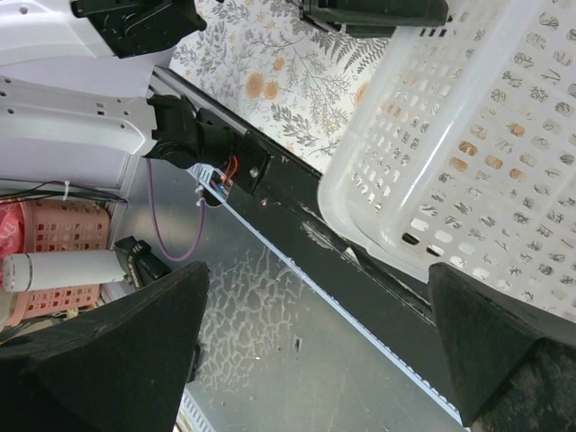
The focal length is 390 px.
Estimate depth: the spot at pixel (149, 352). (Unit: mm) 102mm
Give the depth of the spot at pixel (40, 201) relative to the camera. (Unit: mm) 833mm
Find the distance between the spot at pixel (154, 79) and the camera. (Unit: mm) 826mm
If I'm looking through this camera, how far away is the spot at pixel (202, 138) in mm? 589mm
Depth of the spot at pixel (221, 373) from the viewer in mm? 654mm
